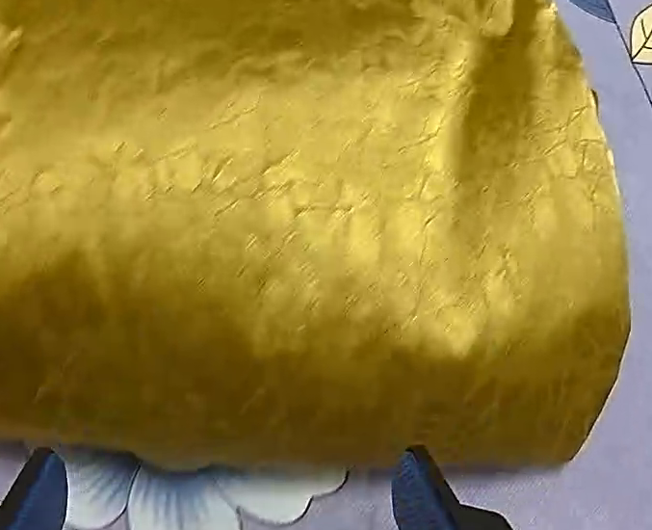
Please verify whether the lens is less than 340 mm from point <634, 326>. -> Yep
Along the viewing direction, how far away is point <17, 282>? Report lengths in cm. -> 15.4 cm
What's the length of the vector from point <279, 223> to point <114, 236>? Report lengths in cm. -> 4.7 cm
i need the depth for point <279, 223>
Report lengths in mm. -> 169 mm
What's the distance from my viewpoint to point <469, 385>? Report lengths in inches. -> 6.9 in
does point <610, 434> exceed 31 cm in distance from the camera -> Nope
